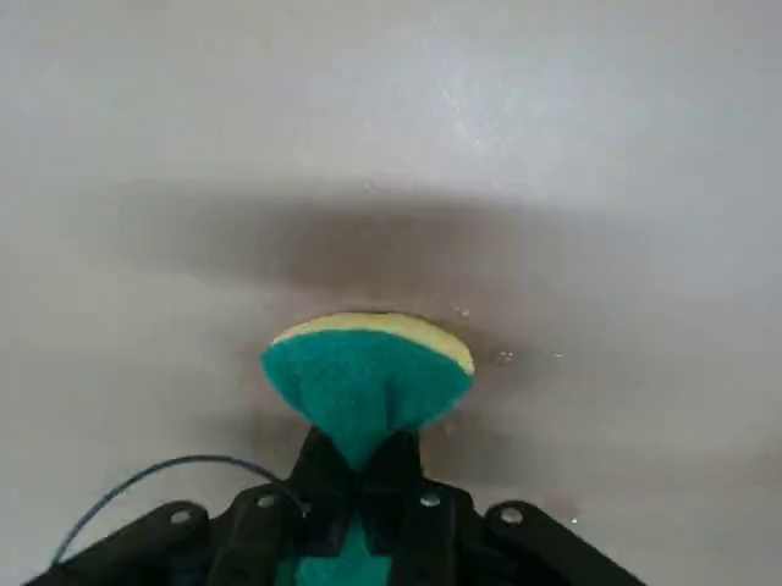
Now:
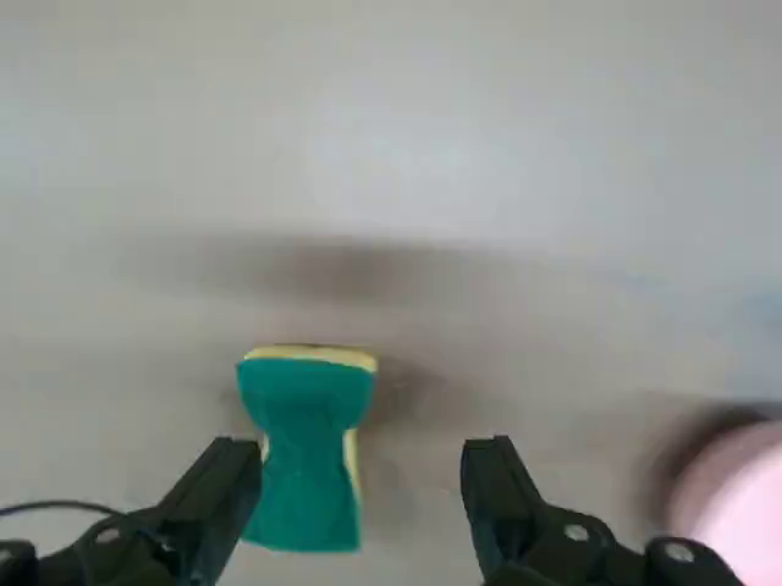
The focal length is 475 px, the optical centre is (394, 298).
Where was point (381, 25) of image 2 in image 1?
out of view
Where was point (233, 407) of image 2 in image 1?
[249, 371]
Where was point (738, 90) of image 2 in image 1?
out of view
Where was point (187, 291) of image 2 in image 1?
[183, 188]
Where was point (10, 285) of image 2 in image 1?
out of view
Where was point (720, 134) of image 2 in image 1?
out of view
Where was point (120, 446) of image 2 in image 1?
[86, 417]
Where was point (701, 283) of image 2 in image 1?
out of view
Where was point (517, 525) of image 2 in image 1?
on the gripper
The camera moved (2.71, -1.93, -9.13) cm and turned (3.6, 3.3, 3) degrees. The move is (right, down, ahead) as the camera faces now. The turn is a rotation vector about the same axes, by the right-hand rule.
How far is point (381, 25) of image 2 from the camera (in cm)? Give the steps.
Match in image 1: out of view, so can't triangulate
Estimated depth ≈ 22.3 cm
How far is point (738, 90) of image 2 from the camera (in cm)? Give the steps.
Match in image 1: out of view, so can't triangulate
Estimated depth ≈ 22.7 cm
